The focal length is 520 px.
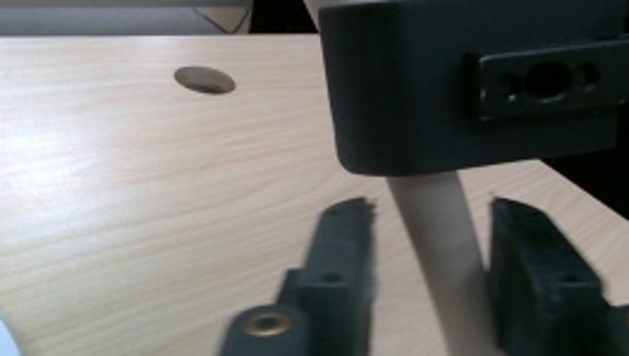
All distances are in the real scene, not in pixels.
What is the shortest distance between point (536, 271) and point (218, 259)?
0.234m

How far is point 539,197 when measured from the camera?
44.2cm

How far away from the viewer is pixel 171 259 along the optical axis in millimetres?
280

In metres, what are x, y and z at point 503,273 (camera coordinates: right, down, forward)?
(0.033, 0.017, 0.086)

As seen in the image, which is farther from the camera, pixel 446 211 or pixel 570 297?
pixel 446 211

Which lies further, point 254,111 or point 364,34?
point 254,111

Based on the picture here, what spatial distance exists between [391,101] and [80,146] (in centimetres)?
30.5

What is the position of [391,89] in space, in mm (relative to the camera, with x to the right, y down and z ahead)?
(11, -13, 77)

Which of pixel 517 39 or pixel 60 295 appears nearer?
pixel 517 39

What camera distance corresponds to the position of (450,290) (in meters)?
0.088

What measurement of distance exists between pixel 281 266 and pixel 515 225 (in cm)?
21.9

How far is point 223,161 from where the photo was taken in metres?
0.364

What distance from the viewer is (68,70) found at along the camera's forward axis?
0.411 metres

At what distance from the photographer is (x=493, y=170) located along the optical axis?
459 millimetres

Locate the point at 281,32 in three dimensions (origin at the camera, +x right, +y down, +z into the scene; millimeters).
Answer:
(-84, -388, 1432)

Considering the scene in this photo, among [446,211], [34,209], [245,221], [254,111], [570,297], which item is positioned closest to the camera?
[570,297]

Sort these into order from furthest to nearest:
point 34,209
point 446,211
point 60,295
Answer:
point 34,209, point 60,295, point 446,211

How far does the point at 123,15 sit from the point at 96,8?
81mm

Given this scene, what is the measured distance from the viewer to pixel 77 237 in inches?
10.97

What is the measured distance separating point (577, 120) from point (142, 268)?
0.782 feet

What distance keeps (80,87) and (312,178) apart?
17.8 centimetres

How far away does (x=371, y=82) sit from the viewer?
0.077 metres

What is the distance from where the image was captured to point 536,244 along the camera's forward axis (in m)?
0.080
